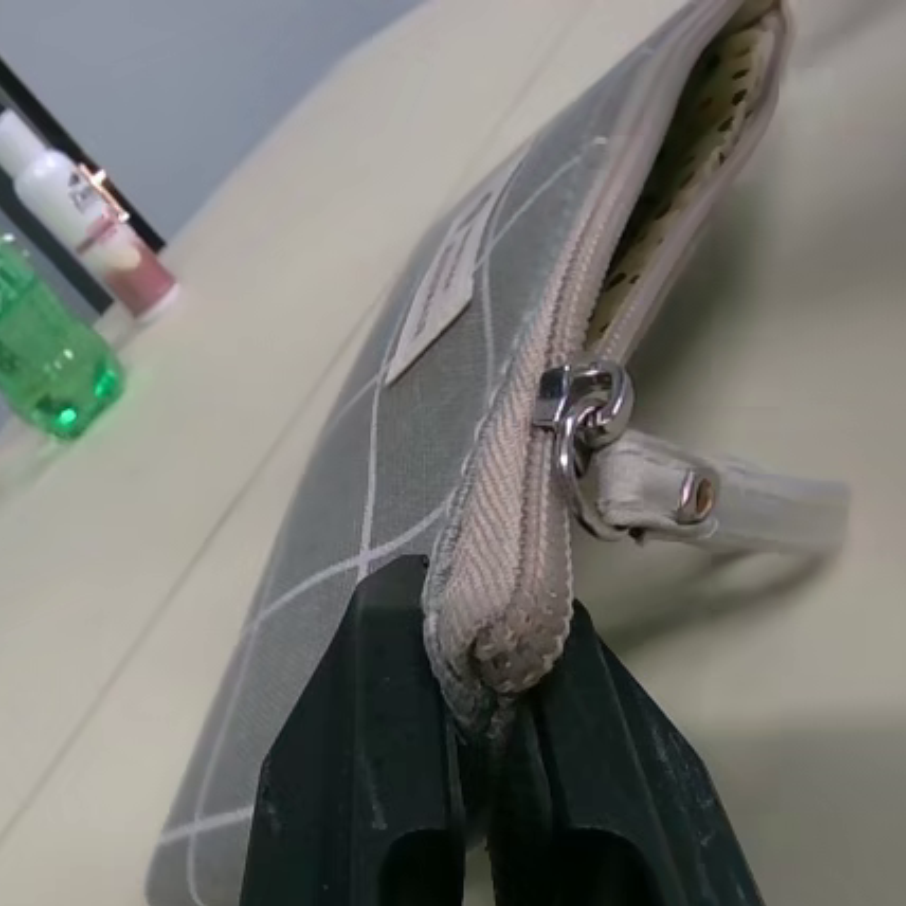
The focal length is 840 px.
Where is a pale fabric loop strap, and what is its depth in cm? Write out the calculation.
Pixel: (756, 509)
Edges: (705, 547), (728, 459)
Size in pixels = √((728 − 705)² + (547 − 459)²) = 91 px
Actual size ≈ 1.0 cm
Distance from the camera = focal length × actual size ÷ size in pixels = 840 × 1.0 ÷ 91 = 9.2 cm
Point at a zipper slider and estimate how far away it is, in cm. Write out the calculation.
Pixel: (587, 401)
Edges: (576, 518), (585, 363)
Size in pixels = √((585 − 576)² + (518 − 363)²) = 155 px
Actual size ≈ 1.6 cm
Distance from the camera = focal length × actual size ÷ size in pixels = 840 × 1.6 ÷ 155 = 8.7 cm
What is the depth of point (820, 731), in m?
0.102
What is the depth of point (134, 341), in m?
0.542
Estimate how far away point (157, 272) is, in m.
0.543
